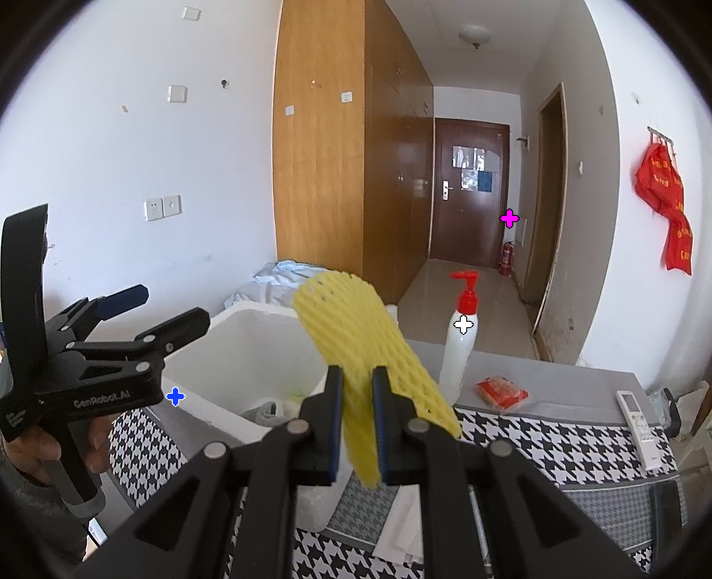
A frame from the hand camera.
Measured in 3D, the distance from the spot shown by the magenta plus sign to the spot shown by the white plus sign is 3577mm.
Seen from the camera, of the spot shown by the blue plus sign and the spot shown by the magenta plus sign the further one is the spot shown by the magenta plus sign.
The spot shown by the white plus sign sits 322mm from the camera.
